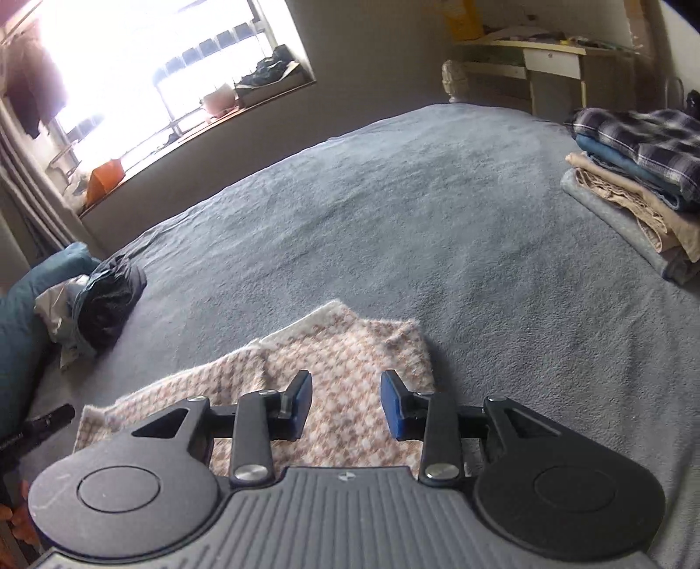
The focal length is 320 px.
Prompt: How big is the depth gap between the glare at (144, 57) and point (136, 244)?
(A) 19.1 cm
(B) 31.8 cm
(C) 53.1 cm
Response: C

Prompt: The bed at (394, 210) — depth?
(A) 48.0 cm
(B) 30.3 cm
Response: A

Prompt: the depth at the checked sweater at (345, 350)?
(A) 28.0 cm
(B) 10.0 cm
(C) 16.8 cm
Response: A

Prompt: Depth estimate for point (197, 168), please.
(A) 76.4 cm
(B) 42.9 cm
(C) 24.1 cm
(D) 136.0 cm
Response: D

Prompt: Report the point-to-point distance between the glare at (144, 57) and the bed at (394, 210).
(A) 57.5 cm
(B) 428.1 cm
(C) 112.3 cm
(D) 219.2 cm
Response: D

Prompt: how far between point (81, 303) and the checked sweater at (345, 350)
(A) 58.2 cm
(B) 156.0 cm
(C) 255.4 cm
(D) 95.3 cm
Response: A

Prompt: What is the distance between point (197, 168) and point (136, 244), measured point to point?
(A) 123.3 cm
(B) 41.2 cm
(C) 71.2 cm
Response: C

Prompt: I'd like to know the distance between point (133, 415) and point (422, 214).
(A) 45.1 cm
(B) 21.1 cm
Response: A

